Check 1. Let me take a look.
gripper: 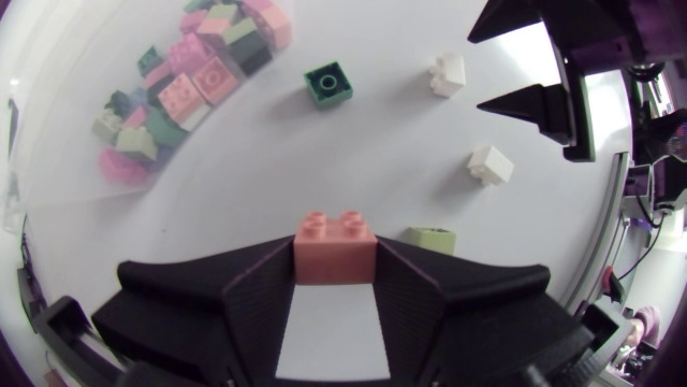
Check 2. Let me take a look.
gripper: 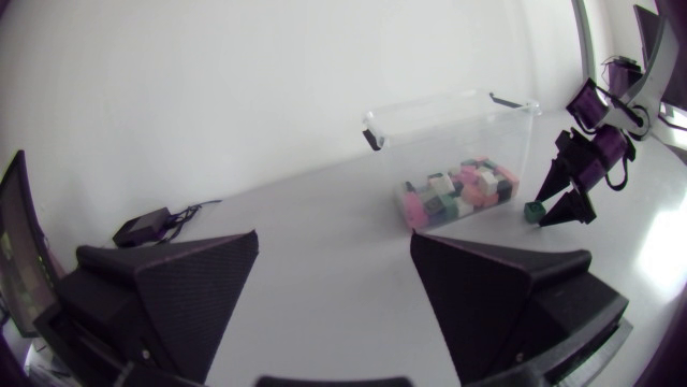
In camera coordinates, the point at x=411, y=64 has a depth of 64.8 centimeters.
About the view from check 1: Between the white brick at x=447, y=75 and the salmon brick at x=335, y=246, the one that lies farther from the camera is the white brick.
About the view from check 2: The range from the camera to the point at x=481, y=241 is 31.0 centimeters.
